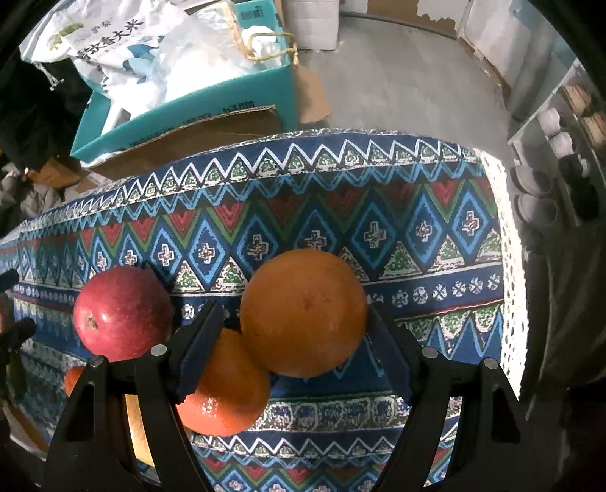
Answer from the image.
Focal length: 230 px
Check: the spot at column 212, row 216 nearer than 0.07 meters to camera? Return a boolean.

false

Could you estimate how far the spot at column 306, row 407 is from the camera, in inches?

It's 5.1 inches away.

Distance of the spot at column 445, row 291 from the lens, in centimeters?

About 12.4 centimeters.

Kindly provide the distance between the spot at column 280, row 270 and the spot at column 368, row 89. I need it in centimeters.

77.1 centimeters

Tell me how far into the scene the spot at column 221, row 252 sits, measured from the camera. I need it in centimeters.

14.8 centimeters or so.

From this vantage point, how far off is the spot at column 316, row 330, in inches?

Depth: 3.6 inches.

